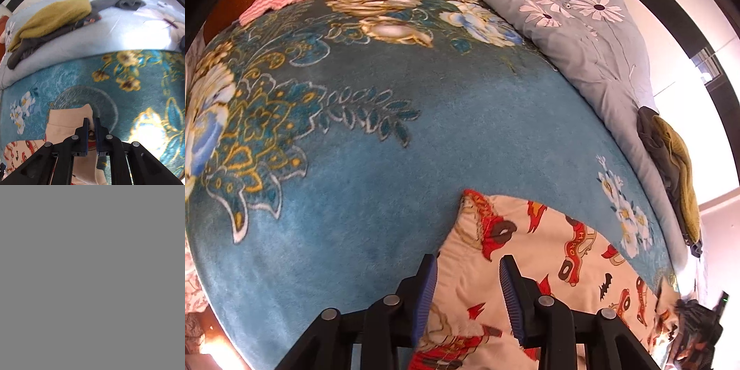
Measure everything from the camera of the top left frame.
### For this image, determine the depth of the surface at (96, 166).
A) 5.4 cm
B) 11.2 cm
B) 11.2 cm

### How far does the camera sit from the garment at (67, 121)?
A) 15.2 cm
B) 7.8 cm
A) 15.2 cm

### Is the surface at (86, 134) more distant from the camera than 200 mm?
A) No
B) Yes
A) No

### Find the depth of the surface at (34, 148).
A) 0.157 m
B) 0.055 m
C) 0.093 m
A) 0.157 m

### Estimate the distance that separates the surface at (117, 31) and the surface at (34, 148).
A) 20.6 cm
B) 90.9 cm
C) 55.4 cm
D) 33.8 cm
D) 33.8 cm

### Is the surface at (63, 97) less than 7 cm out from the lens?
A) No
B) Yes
A) No

